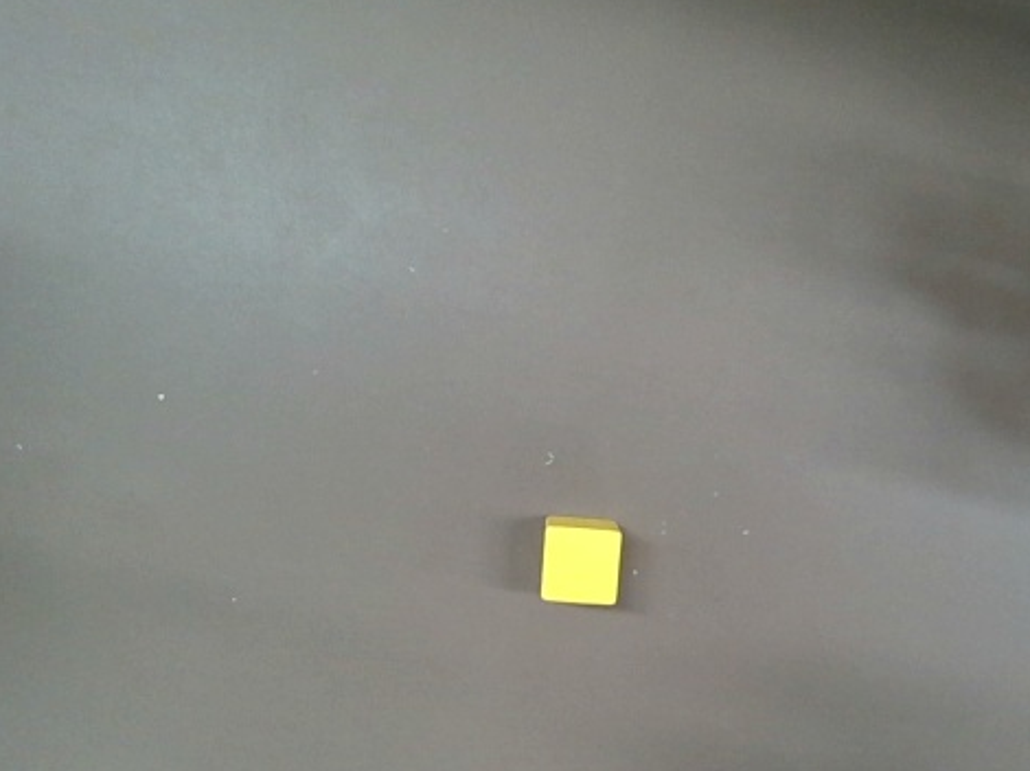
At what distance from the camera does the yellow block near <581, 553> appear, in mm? Looks like 549 millimeters.
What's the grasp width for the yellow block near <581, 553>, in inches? About 1.9 inches, judging by the image.
